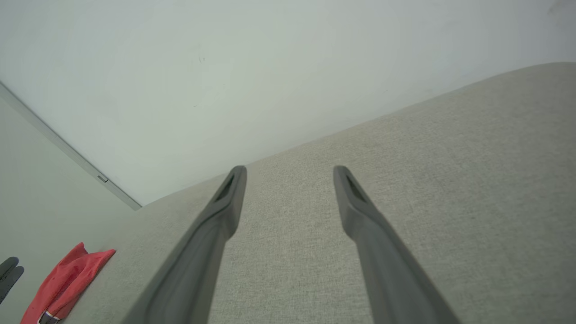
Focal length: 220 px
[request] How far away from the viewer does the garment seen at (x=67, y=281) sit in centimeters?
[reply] 42.4 cm
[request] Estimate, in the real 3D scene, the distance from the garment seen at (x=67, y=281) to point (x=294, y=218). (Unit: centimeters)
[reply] 50.7 cm
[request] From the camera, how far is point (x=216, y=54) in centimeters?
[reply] 54.4 cm
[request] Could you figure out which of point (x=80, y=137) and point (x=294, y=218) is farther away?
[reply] Point (x=80, y=137)
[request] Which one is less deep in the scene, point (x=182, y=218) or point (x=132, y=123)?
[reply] Point (x=182, y=218)
